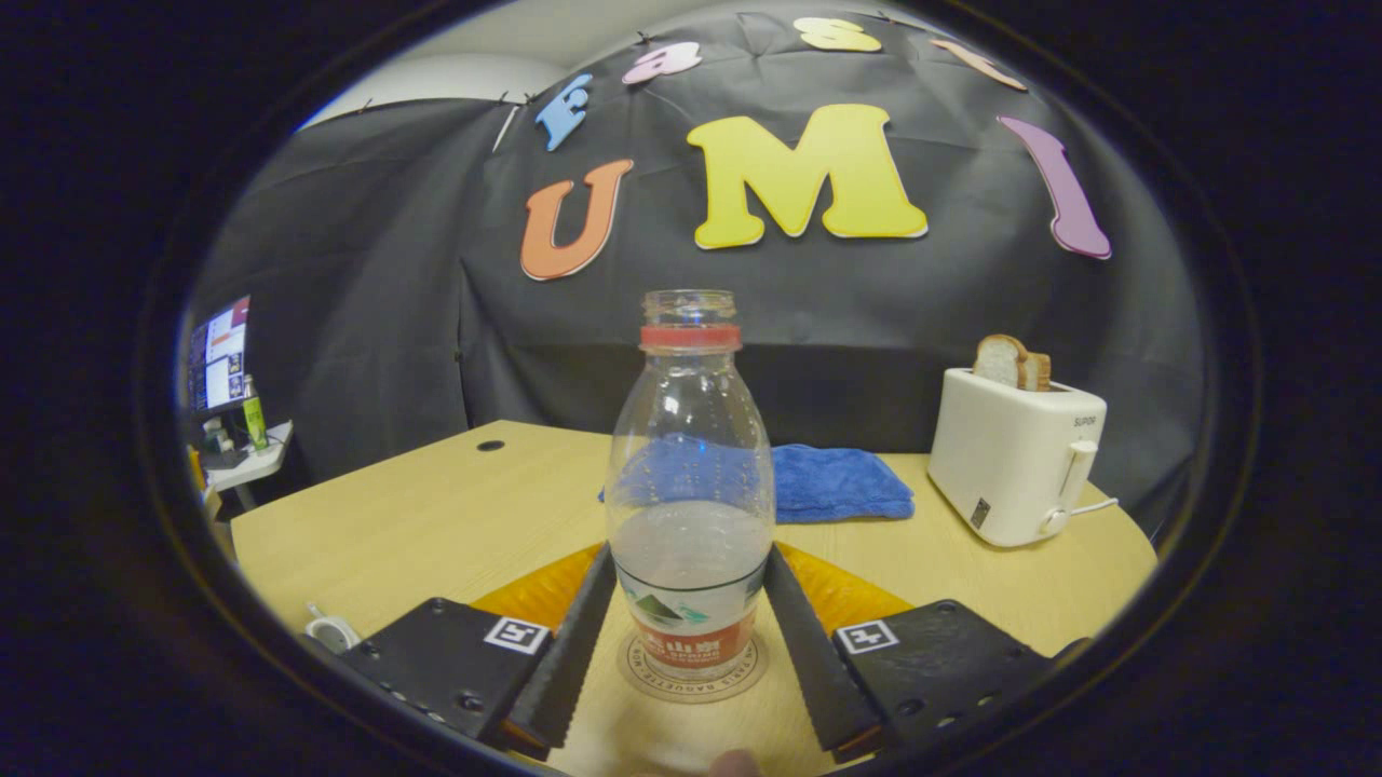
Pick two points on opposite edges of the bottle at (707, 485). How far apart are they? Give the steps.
True span: about 5.8 cm
Edge pixels: (606, 485), (773, 485)
Span in pixels = 773 - 606 = 167 px
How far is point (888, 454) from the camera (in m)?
0.472
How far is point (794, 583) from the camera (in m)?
0.101
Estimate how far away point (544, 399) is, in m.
0.731
